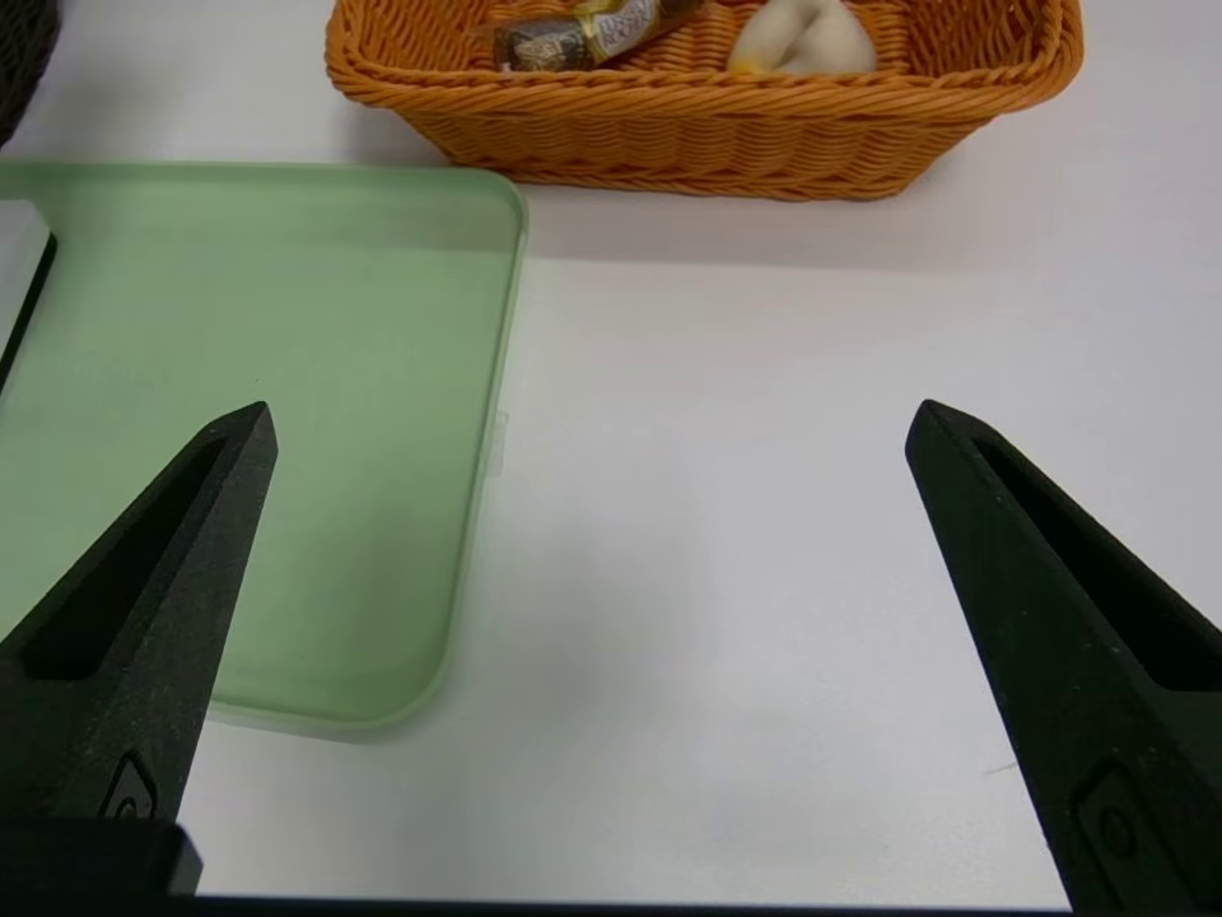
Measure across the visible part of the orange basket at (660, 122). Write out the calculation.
Real span ≈ 26.3 cm
Edge pixels: (353, 99), (1045, 99)
Span in the image = 1045 - 353 = 692 px
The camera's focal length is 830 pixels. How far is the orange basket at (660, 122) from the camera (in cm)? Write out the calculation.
Depth = focal length · real span / span in the image = 830 · 26.3 / 692 = 31.5 cm
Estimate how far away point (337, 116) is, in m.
0.455
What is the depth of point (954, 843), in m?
0.271
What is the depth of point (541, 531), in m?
0.336
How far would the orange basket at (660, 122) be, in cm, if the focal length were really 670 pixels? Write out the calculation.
Depth = focal length · real span / span in the image = 670 · 26.3 / 692 = 25.5 cm
